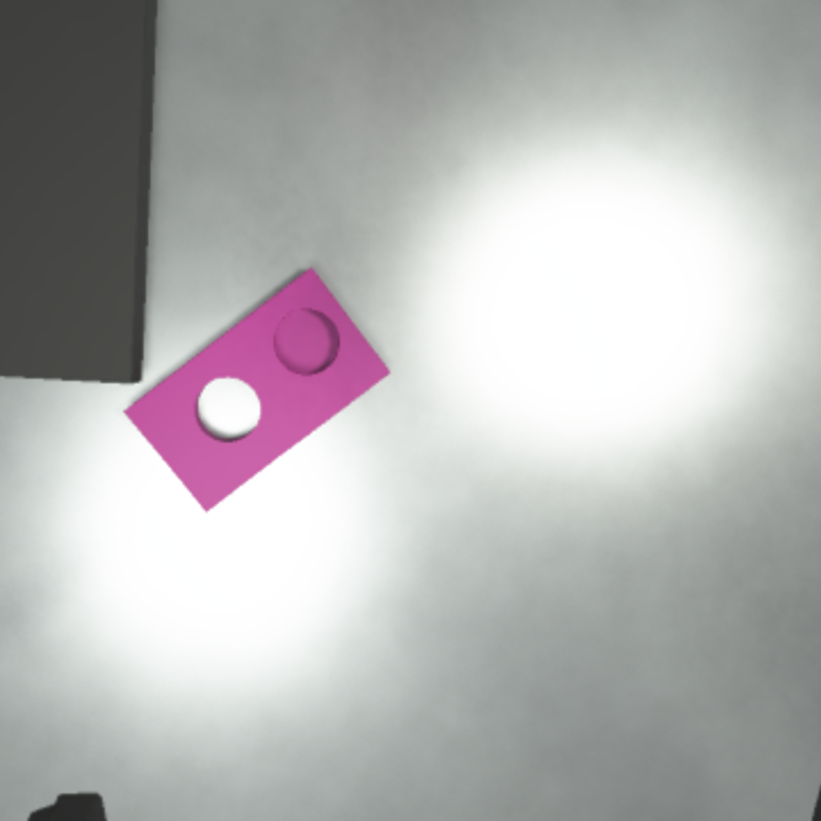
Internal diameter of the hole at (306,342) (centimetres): 2.9
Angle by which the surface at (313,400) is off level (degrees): 0
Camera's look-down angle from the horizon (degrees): 80
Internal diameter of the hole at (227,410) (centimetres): 2.9
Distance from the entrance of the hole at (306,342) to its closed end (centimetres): 0.9
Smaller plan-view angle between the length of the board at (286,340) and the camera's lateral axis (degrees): 37
